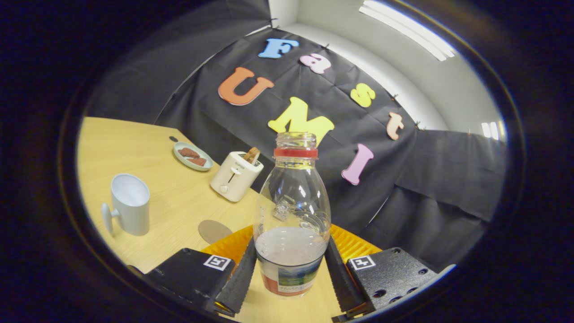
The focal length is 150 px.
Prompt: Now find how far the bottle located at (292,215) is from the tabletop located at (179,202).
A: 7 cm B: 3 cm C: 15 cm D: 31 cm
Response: D

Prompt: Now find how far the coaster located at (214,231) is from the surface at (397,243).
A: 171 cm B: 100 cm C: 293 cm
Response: B

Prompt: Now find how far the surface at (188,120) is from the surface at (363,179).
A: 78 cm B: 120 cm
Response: B

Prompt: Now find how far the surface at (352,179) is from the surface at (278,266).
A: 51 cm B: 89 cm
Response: B

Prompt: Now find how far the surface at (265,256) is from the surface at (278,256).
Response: 1 cm

